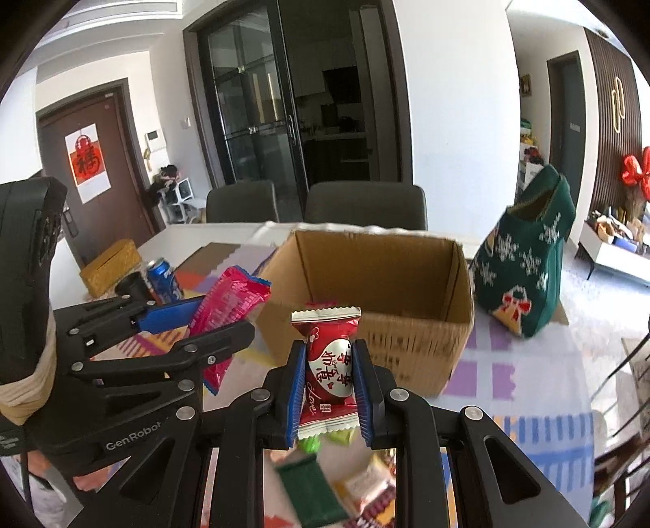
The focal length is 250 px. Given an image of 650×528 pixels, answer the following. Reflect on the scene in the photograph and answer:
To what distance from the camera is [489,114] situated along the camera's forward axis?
2.744 feet

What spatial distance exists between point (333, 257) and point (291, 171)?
148.0 centimetres

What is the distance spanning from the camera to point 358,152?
8.674ft

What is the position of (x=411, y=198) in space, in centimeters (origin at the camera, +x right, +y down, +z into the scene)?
(22.8, -22.3, 64.0)

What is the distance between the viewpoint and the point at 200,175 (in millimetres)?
1769

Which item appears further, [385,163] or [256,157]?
[256,157]

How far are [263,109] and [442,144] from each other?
46.74 inches

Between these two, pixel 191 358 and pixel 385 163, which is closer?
pixel 191 358

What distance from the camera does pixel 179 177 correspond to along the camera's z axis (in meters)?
1.784

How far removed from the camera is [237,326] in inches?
5.30

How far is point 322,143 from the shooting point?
2.714 meters

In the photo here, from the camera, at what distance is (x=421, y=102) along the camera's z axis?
3.106 feet

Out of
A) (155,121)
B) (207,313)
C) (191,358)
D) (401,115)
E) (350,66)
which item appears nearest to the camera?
(191,358)

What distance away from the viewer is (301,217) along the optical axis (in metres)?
1.818

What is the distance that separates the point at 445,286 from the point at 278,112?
63.21 inches

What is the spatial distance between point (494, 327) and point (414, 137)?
110.7 centimetres

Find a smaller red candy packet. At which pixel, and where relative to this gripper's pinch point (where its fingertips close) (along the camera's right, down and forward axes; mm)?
[328, 366], offset (-1, 2, -23)

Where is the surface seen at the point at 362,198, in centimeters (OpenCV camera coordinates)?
(9.9, -23.3, 69.2)
